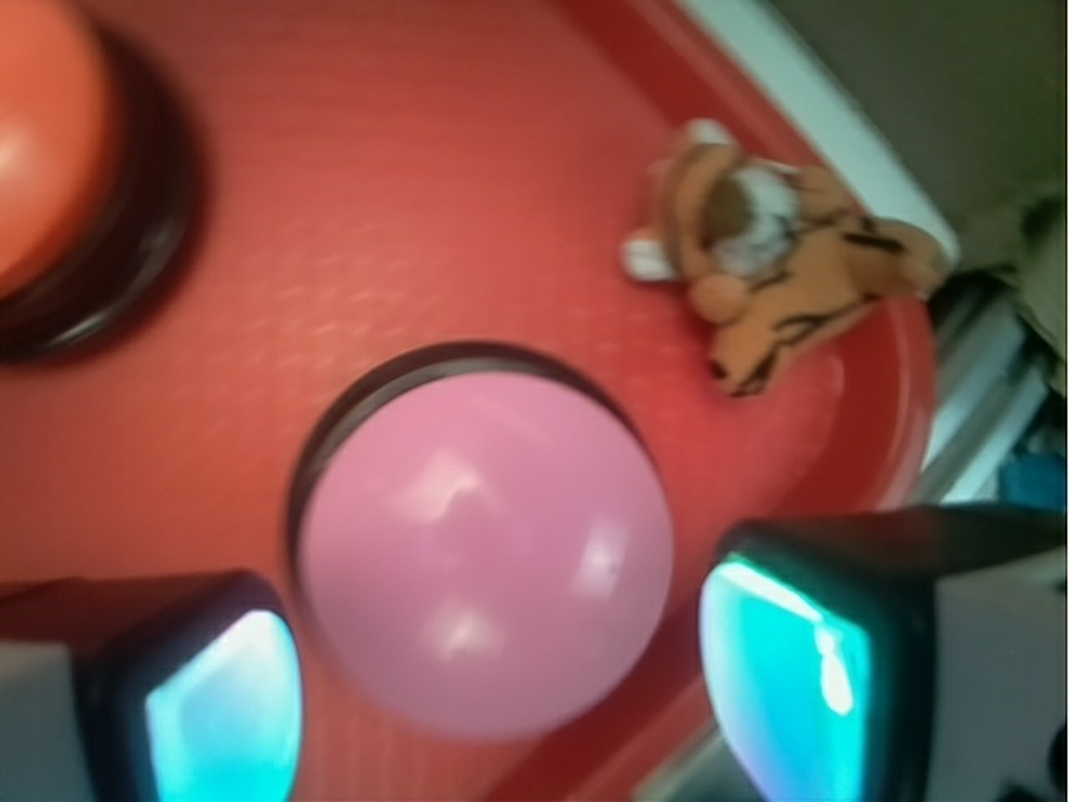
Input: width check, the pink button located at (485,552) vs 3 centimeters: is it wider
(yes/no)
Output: Yes.
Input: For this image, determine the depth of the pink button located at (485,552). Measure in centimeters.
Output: Roughly 10.2 centimeters.
